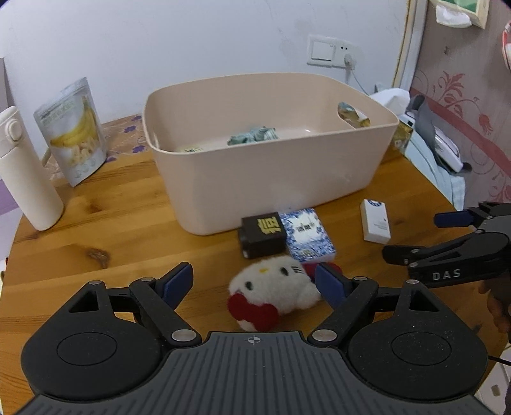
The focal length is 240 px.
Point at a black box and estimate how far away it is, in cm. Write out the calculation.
Pixel: (263, 235)
Edges: (239, 240), (286, 231)
Span in the image = √((286 - 239)² + (240 - 231)²) = 48 px
Real span ≈ 4.6 cm
Distance = focal length × real span / span in the image = 240 × 4.6 / 48 = 23.0 cm
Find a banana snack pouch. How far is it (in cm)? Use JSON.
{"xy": [73, 131], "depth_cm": 28.3}
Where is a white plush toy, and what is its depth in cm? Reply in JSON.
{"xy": [275, 292], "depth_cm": 17.2}
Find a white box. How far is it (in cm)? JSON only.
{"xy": [375, 220], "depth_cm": 26.5}
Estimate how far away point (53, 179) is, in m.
0.332
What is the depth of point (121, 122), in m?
0.472
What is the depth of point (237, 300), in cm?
16.9
